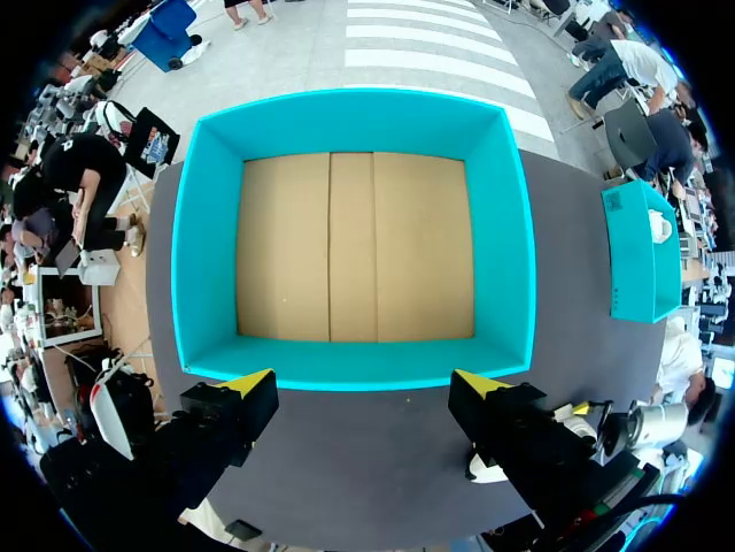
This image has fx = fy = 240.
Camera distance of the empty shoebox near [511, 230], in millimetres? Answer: About 230 mm.
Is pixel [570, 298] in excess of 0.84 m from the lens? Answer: No.
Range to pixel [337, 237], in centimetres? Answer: About 33.3 cm.
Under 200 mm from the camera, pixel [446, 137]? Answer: No.
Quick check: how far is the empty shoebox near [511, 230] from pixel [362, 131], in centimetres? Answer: About 22.4 cm.
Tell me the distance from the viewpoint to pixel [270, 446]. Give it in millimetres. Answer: About 339 mm.
